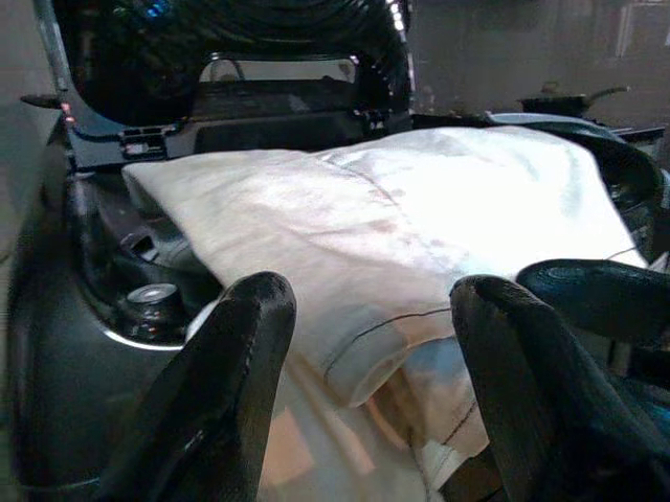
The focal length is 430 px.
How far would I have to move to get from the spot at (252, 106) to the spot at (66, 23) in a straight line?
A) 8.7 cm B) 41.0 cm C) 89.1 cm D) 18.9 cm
D) 18.9 cm
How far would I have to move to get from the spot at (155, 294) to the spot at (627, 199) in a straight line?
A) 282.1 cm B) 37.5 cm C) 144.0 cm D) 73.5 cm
B) 37.5 cm
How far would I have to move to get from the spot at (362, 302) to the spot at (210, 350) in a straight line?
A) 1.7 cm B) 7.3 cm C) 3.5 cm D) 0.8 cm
B) 7.3 cm
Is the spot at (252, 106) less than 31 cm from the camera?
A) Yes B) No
B) No
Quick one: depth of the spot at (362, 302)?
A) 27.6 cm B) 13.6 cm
B) 13.6 cm
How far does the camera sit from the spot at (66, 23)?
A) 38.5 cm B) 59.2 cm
A) 38.5 cm
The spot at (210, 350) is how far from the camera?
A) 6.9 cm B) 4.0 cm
A) 6.9 cm
